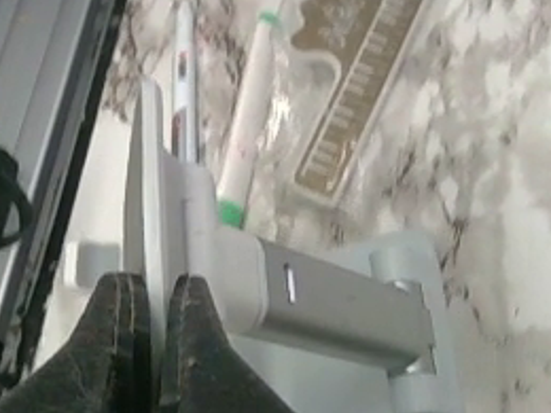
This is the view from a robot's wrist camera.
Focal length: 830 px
What's the distance to the spot at pixel x=456, y=49 from the camera position? Measure in cm. Tell me briefly. The camera is 32.2 cm from the spot at pixel x=456, y=49.
how far away is the spot at pixel x=420, y=34 from the camera in this shot
Measure in cm. Tell me briefly. The spot at pixel x=420, y=34 sits about 33.0 cm away.
how far is it the spot at pixel x=420, y=34 to the spot at pixel x=437, y=104
Measure in cm. Tell me briefly. Approximately 3.5 cm.
How far is it from the spot at pixel x=246, y=66 over to the spot at pixel x=532, y=28? Measure in cm. Tell me briefly. About 10.9 cm, straight-line.
I want to know how far the spot at pixel x=371, y=248 is from the camera. Measure in cm. Tell me briefly. Depth: 23.1 cm.
How far away from the viewer does the spot at pixel x=246, y=66 sit? Measure in cm. Tell me briefly. The spot at pixel x=246, y=66 sits about 33.8 cm away.
Determine whether the spot at pixel x=532, y=28 is positioned farther from the camera than the spot at pixel x=272, y=363. yes
The spot at pixel x=456, y=49 and the spot at pixel x=272, y=363: distance? Measure in cm. Tell me briefly. Somewhere around 14.9 cm.
